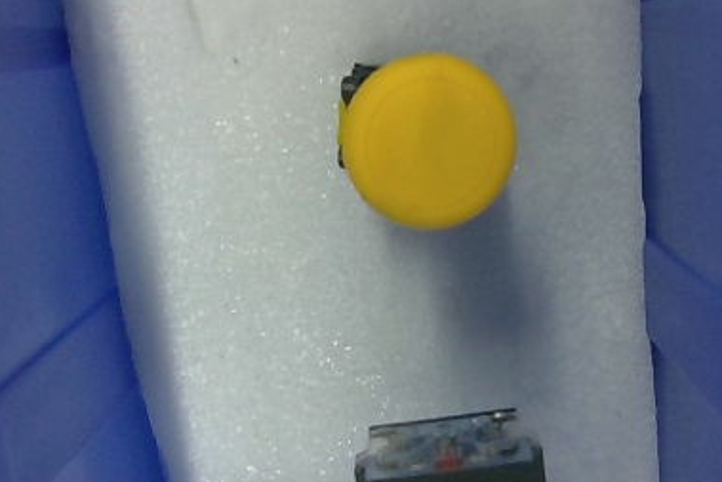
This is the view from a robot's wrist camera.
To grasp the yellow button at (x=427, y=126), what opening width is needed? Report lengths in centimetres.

about 3.8 cm

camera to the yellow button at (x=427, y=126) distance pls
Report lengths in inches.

about 7.6 in

